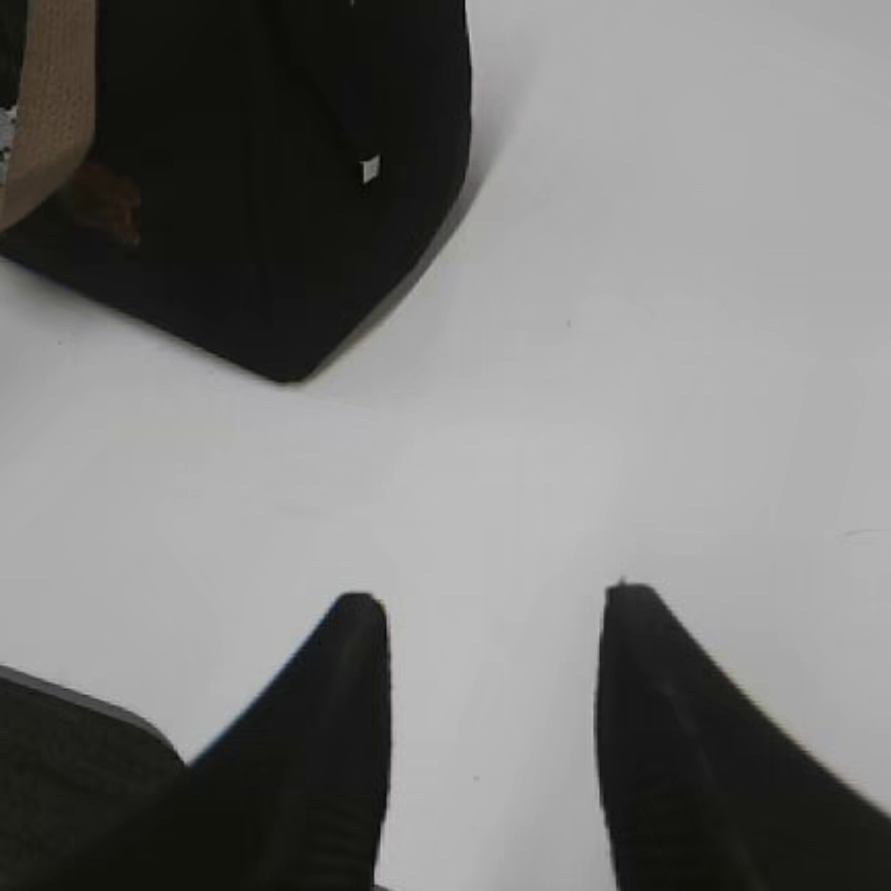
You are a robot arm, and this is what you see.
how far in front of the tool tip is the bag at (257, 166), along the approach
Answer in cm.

27.5 cm from the fingertips.

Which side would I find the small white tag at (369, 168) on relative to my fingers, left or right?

Left, no doubt.

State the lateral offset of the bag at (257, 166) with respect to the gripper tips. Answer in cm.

8.1 cm to the left to line up with the bag at (257, 166).

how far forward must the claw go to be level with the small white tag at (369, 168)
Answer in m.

Approx. 0.306 m.

